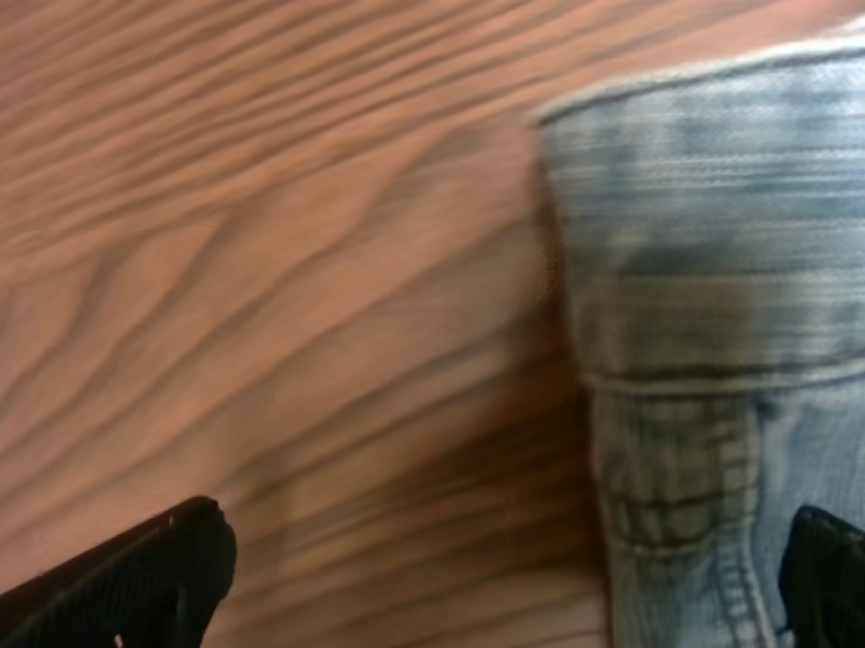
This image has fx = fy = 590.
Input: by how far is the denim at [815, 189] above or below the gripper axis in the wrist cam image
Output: Just 2 inches up.
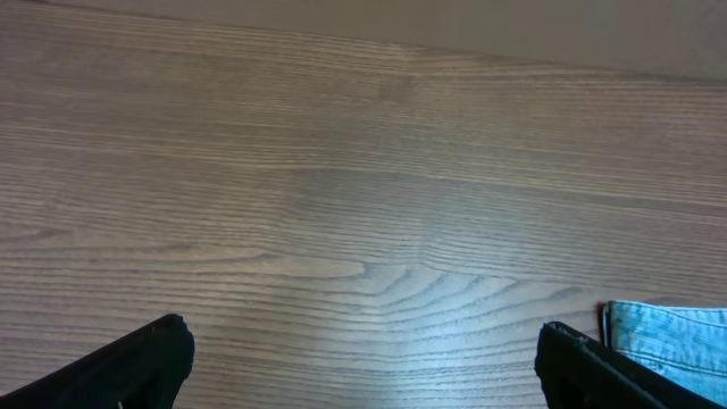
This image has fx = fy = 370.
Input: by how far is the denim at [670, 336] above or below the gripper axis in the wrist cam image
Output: Just 6 inches down.
